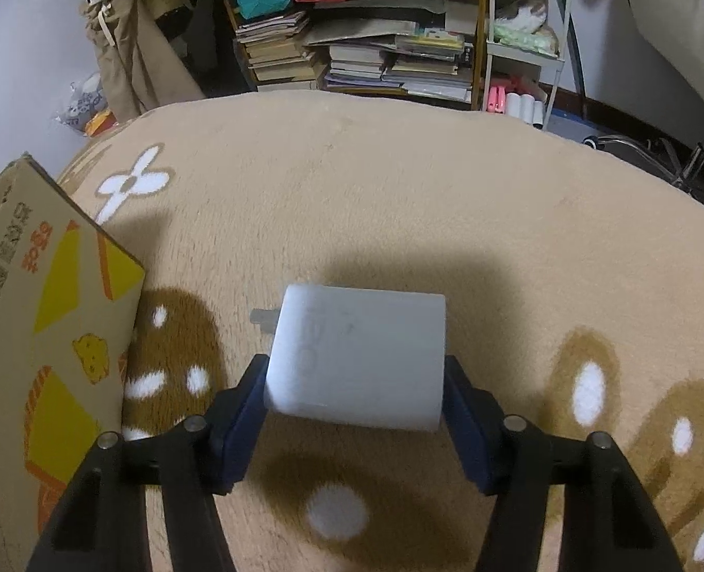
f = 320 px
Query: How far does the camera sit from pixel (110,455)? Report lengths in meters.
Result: 0.054 metres
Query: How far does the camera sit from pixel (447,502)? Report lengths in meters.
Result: 0.102 metres
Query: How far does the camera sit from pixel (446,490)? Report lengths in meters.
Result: 0.105 metres
